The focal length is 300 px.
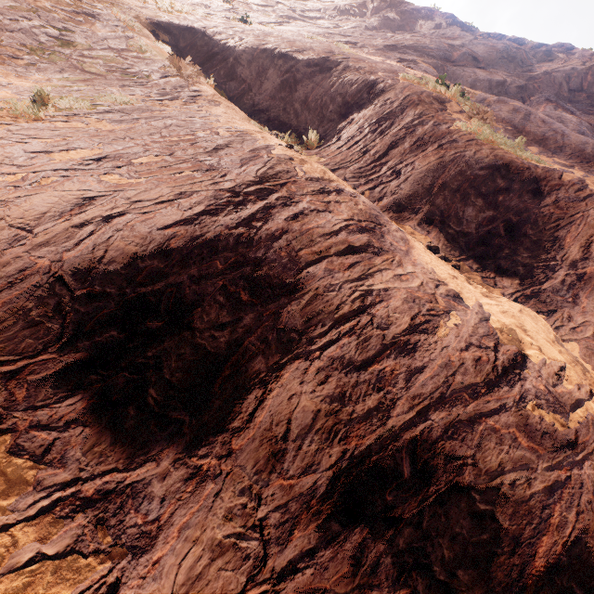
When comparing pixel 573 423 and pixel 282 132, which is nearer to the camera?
pixel 573 423

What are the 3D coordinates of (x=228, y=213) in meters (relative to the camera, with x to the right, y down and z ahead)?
(-0.93, -1.13, 4.03)

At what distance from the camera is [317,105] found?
1101cm

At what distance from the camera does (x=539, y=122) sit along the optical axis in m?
13.2

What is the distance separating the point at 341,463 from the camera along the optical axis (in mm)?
2738

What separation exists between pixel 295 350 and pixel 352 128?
30.2 ft

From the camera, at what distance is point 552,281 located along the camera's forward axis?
20.2 ft

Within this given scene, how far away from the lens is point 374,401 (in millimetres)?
2895

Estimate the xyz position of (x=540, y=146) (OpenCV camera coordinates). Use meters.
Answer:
(9.97, -6.17, 12.15)

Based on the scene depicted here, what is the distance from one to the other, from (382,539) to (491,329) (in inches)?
91.3

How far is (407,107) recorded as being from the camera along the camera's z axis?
30.1ft

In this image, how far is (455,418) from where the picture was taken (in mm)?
2740

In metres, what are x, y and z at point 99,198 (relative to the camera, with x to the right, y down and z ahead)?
(-2.79, -1.40, 4.20)

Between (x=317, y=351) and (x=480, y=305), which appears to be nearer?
(x=317, y=351)

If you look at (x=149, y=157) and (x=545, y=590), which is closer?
(x=545, y=590)

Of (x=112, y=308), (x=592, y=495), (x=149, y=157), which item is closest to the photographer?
(x=592, y=495)

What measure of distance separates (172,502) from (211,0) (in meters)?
32.9

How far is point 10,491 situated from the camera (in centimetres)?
262

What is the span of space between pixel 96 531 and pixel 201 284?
254cm

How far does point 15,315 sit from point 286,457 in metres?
3.28

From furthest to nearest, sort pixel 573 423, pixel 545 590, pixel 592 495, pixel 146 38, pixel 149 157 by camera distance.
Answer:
pixel 146 38
pixel 149 157
pixel 573 423
pixel 592 495
pixel 545 590

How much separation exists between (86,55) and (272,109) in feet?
19.2

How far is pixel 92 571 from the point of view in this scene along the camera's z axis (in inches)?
97.0
